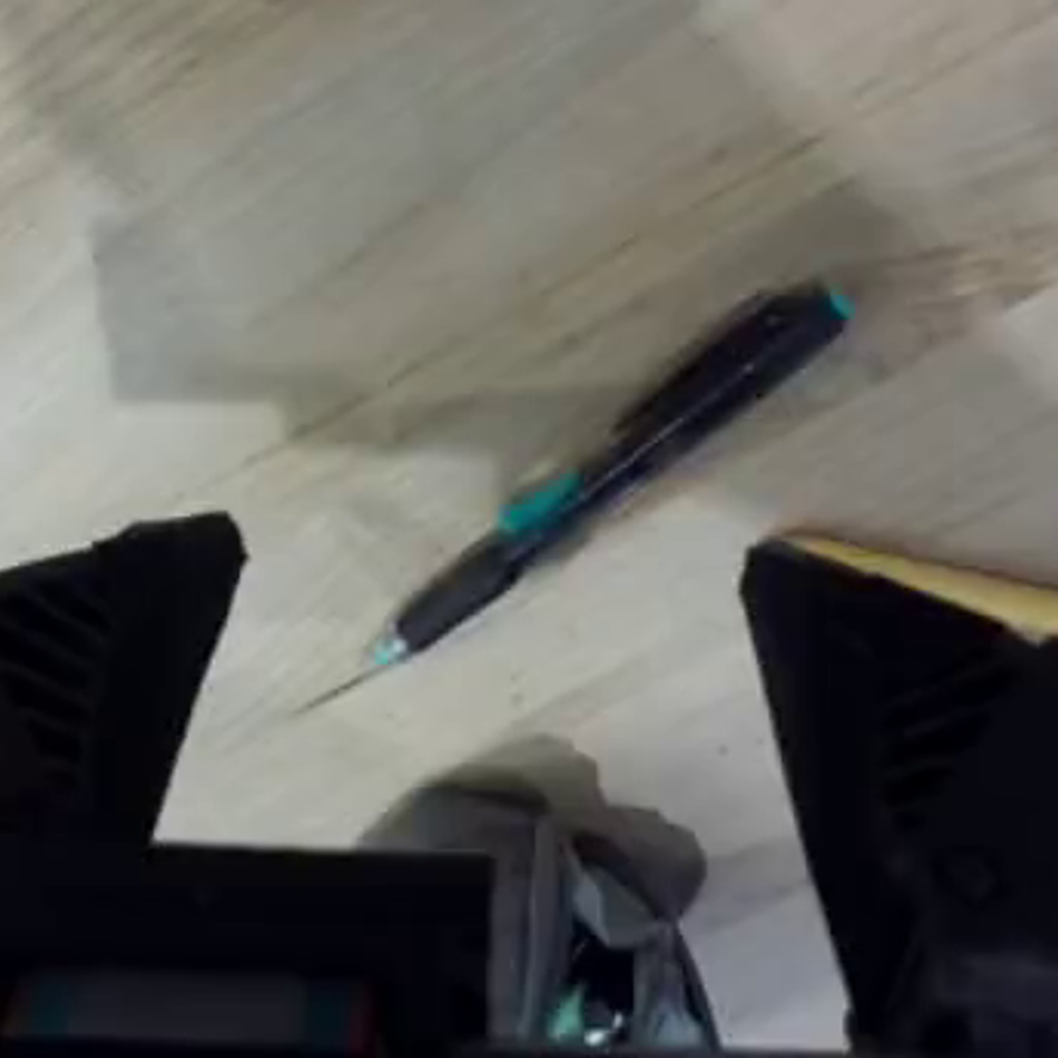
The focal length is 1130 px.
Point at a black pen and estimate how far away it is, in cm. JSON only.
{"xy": [785, 324], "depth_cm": 23.1}
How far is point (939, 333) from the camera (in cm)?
24.7
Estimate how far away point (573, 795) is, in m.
0.316
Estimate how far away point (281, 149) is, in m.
0.226
